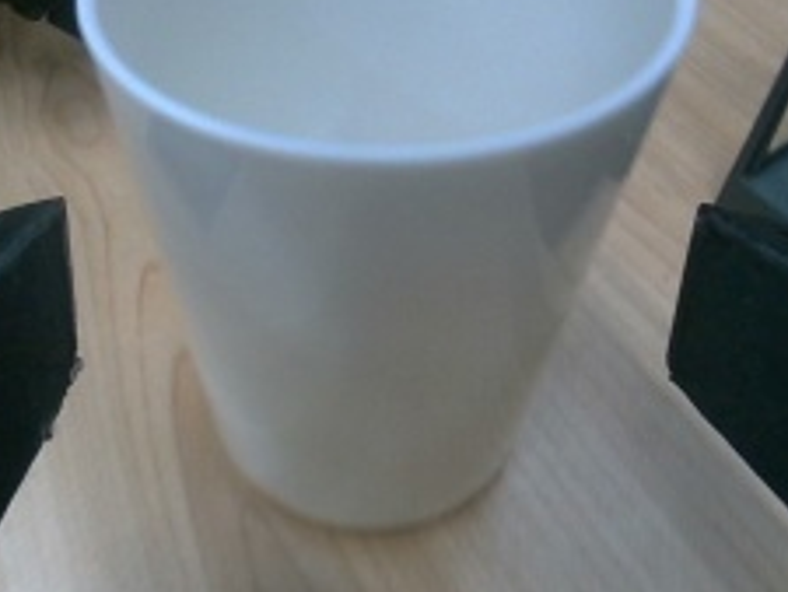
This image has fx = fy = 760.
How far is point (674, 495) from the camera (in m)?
0.15
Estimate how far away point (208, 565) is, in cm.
14.3
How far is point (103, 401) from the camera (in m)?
0.17
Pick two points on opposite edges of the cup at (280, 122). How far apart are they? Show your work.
True size ≈ 6.5 cm
Edge pixels: (86, 36), (586, 257)
Size in the image = √((586 − 86)² + (257 − 36)²) = 547 px
